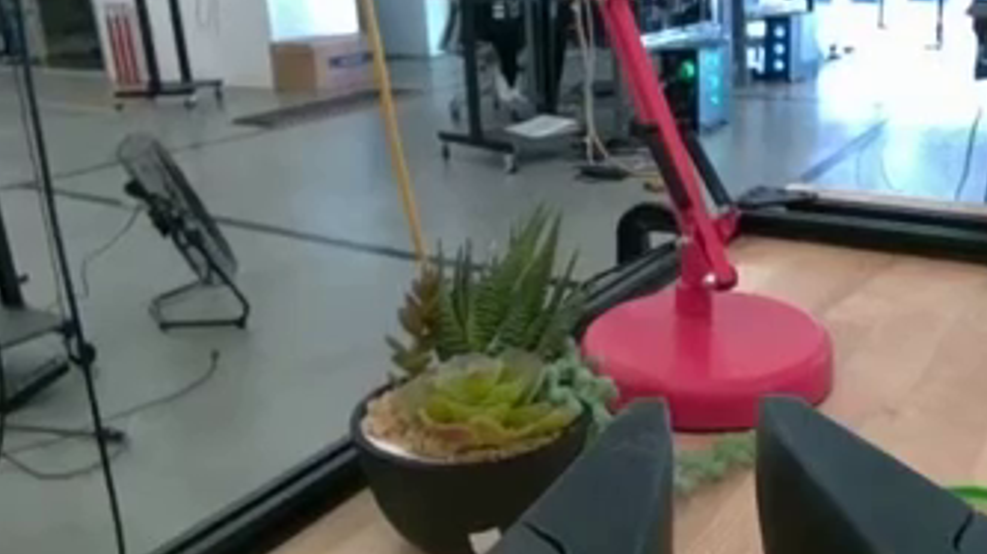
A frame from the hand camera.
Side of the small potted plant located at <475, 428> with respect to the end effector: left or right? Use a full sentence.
To bring the tool in line with the small potted plant located at <475, 428>, nudge it left.
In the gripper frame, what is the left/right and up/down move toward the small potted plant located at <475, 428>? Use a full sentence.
The in-plane displacement from the gripper axis to the small potted plant located at <475, 428> amounts to 2.6 in left and 5.2 in down.
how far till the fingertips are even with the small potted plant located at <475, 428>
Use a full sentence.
The forward distance from the fingertips along the tool axis to the small potted plant located at <475, 428> is 9.1 in.
